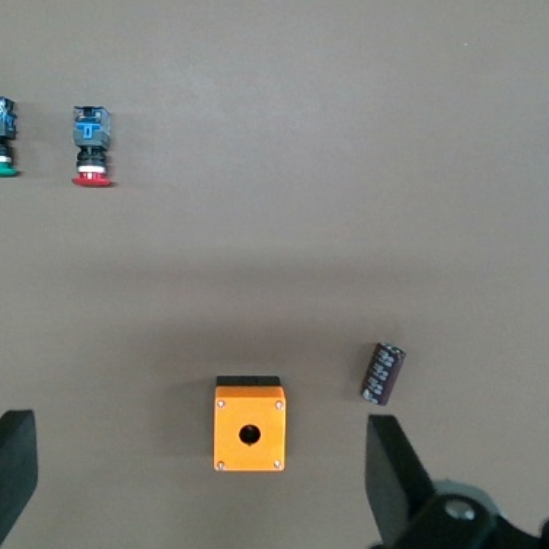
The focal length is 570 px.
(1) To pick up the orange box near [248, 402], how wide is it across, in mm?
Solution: 71mm
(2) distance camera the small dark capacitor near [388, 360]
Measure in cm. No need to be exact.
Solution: 61cm
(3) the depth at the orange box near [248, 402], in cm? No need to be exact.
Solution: 57cm
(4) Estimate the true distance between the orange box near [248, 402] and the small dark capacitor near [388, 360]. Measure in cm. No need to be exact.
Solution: 16cm
